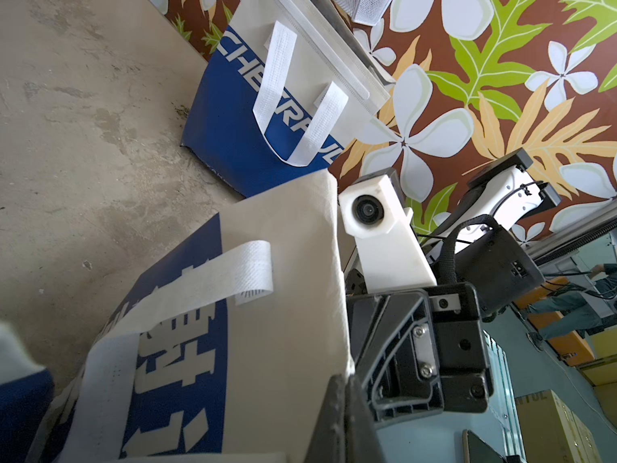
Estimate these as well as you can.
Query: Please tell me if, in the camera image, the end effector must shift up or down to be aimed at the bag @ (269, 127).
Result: Up.
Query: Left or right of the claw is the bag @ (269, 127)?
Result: Left.
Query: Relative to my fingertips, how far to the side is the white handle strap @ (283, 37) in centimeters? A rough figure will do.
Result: Left by 7 cm.
